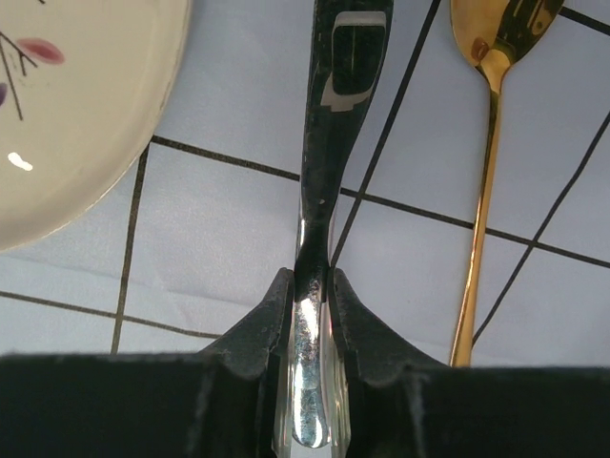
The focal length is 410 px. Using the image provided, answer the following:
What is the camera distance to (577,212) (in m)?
0.170

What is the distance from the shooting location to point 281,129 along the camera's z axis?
149 millimetres

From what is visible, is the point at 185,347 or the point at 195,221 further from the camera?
the point at 185,347

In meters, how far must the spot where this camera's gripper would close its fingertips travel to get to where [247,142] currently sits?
0.054

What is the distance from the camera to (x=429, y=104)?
147 millimetres

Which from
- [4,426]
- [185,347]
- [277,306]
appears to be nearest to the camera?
[4,426]

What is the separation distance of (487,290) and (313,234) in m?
0.099

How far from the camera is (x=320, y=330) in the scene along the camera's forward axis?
14.4cm

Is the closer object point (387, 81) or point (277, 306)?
point (277, 306)

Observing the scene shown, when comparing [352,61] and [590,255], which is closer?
[352,61]

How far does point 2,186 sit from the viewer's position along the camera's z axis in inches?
5.72

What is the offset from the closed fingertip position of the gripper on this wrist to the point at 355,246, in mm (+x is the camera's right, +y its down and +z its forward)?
(19, -10, 22)

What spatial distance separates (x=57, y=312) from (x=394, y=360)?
162 millimetres

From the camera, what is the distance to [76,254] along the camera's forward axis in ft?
0.545

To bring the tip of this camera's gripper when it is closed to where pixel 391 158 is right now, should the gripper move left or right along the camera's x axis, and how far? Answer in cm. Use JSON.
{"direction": "right", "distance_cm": 3.0}

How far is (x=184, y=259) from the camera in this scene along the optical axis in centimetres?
17.0

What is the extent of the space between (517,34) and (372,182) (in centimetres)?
6.9

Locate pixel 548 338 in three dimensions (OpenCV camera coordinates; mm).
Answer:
(122, 55, 200)

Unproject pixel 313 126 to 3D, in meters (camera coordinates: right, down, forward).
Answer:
(0.002, -0.030, 0.119)

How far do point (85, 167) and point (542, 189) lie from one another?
0.175 m

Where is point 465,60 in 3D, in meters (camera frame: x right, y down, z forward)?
(0.056, -0.059, 0.141)

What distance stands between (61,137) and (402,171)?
0.397 ft

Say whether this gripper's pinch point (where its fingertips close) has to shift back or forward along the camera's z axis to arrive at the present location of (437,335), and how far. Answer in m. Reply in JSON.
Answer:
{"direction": "forward", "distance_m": 0.046}

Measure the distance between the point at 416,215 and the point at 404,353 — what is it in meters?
0.101

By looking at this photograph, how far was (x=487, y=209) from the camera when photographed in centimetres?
16.6

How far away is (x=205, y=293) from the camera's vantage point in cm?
17.7

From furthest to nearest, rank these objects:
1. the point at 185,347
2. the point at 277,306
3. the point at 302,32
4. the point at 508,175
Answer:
the point at 185,347 > the point at 508,175 > the point at 302,32 > the point at 277,306
